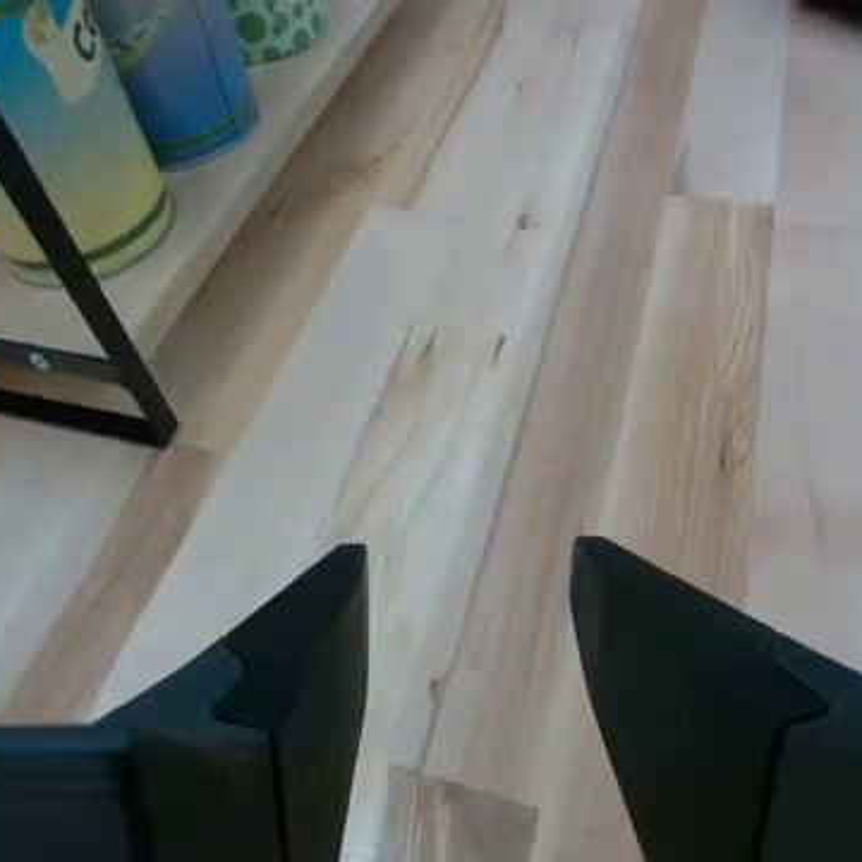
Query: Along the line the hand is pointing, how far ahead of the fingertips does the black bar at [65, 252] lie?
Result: 0.130 meters
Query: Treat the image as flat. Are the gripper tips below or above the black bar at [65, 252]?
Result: Below
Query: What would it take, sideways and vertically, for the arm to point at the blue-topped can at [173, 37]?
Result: 0.093 meters to the left; 0.098 meters up
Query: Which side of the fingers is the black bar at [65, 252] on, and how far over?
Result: 0.105 meters to the left
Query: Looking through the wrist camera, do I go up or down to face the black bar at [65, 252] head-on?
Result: Up
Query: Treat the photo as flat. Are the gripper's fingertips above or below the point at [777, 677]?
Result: Above
